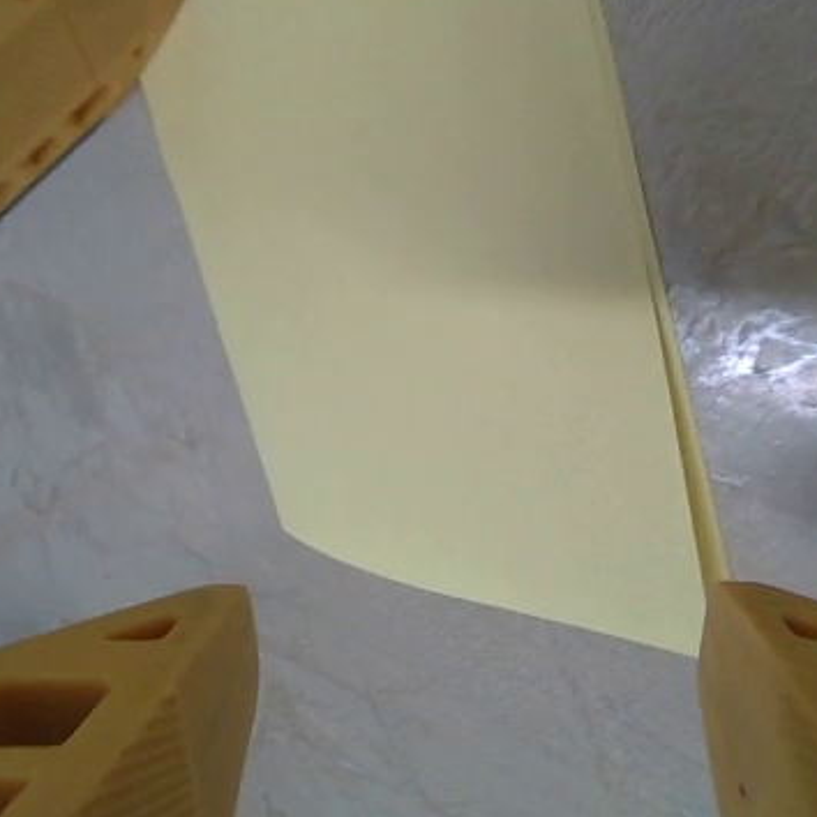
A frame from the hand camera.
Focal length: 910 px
Which way should I jog the tool to line it up with the paper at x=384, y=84, left or right?
=> left
How far to go forward till I'm level with the paper (millimetres)? Leave out the unit.
=> 52
Vertically, in the gripper's view, how far is the paper from the jaws' center line (millimetres)? Leave out the unit. Positive means up.
=> +43
